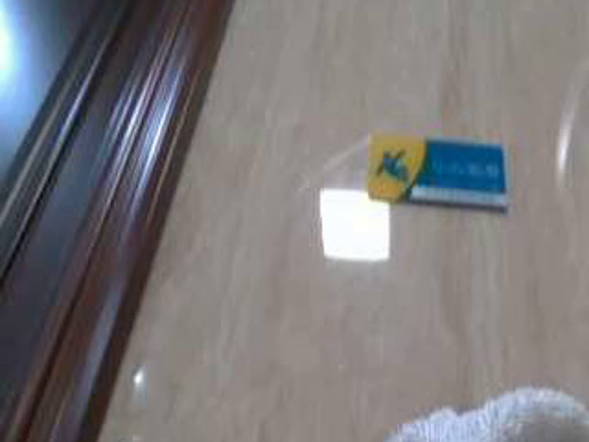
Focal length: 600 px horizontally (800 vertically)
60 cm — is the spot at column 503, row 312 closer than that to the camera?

Yes

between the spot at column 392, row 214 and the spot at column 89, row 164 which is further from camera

spot at column 89, row 164

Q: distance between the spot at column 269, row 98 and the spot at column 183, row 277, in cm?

17.2

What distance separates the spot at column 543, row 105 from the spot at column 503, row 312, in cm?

20.1

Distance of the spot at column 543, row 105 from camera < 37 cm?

No

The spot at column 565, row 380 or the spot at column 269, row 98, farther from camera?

spot at column 269, row 98

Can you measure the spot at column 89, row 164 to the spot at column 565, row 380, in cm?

51.9

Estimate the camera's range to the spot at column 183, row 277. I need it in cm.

47.0

